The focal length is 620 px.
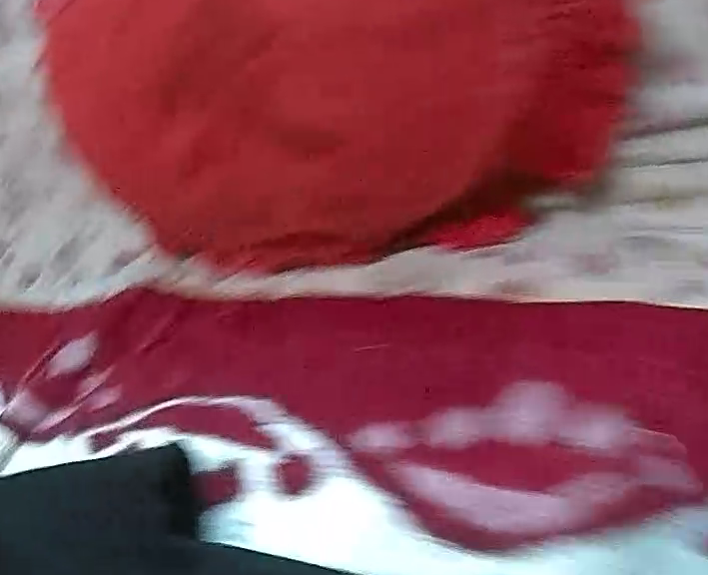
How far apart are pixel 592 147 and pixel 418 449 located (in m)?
0.245

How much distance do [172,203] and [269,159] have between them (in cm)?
9.1

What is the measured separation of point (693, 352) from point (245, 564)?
19.1 cm

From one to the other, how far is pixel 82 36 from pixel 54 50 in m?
0.041

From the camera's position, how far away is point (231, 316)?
34.1cm

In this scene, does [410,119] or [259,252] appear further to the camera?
[259,252]

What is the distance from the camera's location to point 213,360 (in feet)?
1.008

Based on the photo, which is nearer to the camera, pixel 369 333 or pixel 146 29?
pixel 369 333

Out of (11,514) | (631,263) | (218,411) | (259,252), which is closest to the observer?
(11,514)

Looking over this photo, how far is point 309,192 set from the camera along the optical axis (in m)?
0.390

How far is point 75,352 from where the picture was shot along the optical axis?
34.3 centimetres

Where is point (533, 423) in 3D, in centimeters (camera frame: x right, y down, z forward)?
(6.7, 4.7, 21.7)

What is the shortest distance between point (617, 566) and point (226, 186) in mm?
328

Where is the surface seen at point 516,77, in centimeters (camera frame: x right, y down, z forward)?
(9.2, -12.4, 33.0)

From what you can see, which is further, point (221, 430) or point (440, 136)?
point (440, 136)

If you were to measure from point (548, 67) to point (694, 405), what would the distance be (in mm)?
214

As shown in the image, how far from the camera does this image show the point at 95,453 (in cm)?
27.1

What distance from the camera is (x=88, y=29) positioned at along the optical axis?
1.283 feet

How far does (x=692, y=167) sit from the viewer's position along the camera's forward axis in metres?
0.368

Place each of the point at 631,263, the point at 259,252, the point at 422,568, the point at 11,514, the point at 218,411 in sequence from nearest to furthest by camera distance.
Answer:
1. the point at 422,568
2. the point at 11,514
3. the point at 218,411
4. the point at 631,263
5. the point at 259,252

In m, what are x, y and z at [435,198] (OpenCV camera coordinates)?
(0.050, -0.057, 0.380)

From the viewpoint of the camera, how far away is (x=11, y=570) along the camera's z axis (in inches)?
7.85

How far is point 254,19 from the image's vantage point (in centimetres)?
34.6
